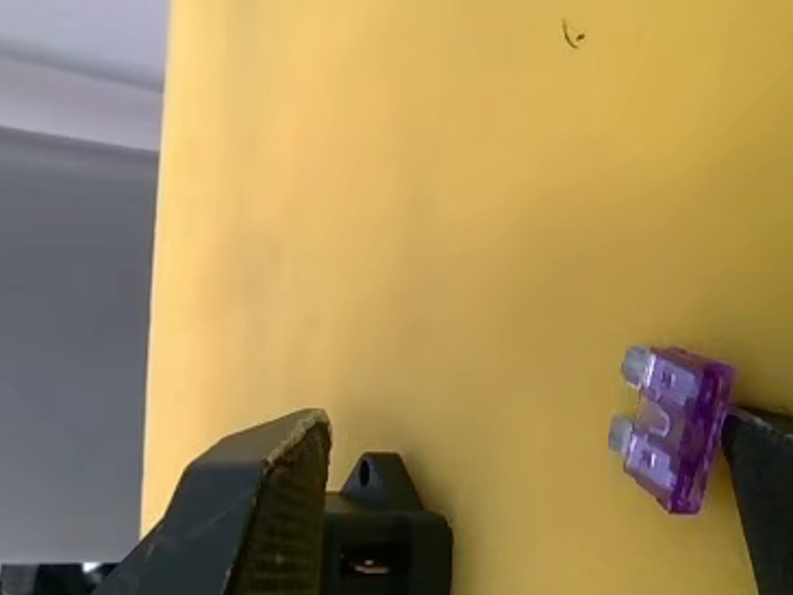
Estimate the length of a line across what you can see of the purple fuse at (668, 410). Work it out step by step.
True size ≈ 1.6 cm
Edges: (647, 488), (686, 350)
Size in pixels = √((686 - 647)² + (488 - 350)²) = 143 px
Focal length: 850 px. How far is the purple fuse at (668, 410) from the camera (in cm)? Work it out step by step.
Depth = focal length × true size / size in pixels = 850 × 1.6 / 143 = 9.5 cm
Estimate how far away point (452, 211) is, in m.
0.16
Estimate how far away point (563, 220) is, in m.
0.13
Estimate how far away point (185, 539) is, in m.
0.07
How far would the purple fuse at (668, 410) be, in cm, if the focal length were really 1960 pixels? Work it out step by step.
Depth = focal length × true size / size in pixels = 1960 × 1.6 / 143 = 21.9 cm
